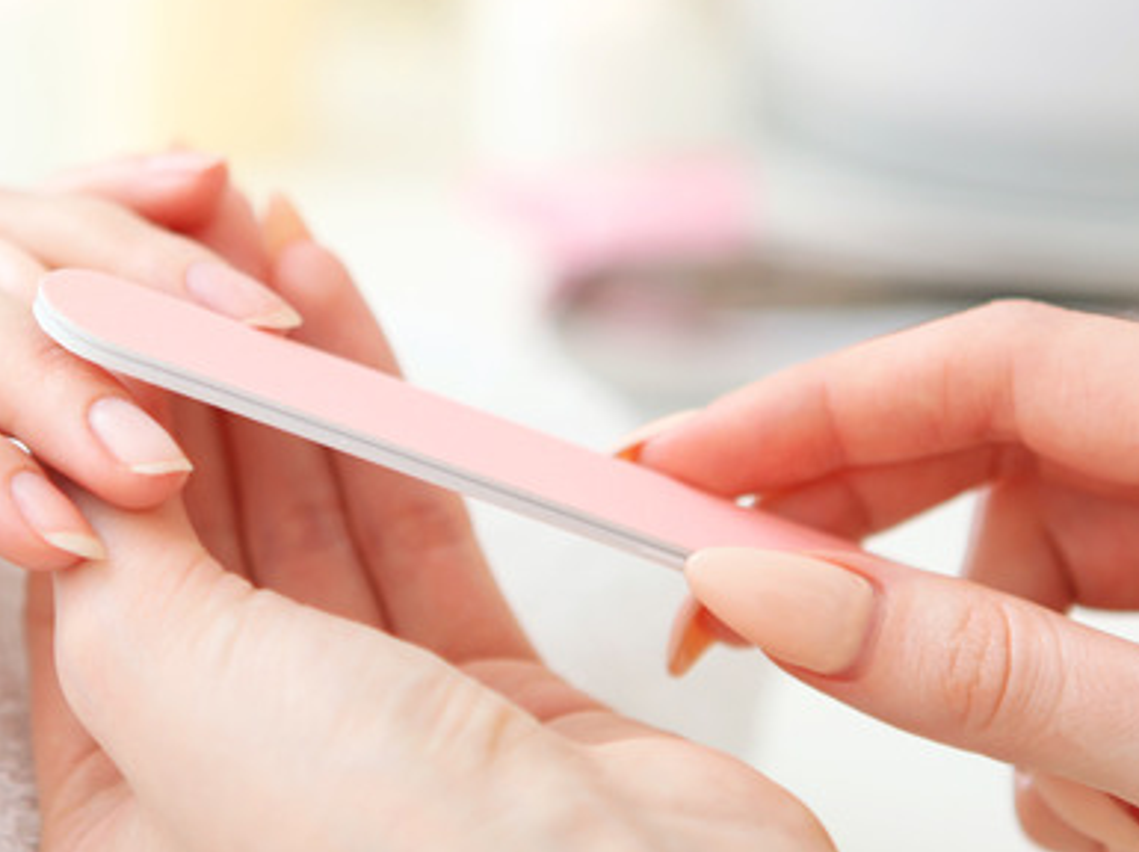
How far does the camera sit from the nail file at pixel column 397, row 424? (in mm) 345
